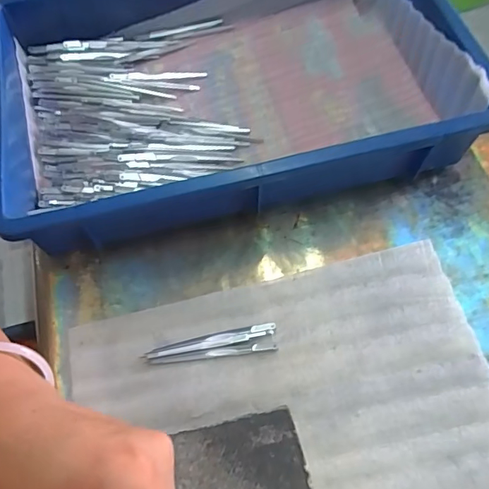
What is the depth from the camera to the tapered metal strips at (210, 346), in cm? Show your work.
Edges: (145, 354), (275, 337)
Actual span across the view ≈ 10.7 cm
Apparent span = √((275 - 145)² + (354 - 337)²) = 131 px
Focal length ≈ 470 px
Distance from the camera = focal length · actual span / apparent span = 470 · 10.7 / 131 = 38.4 cm
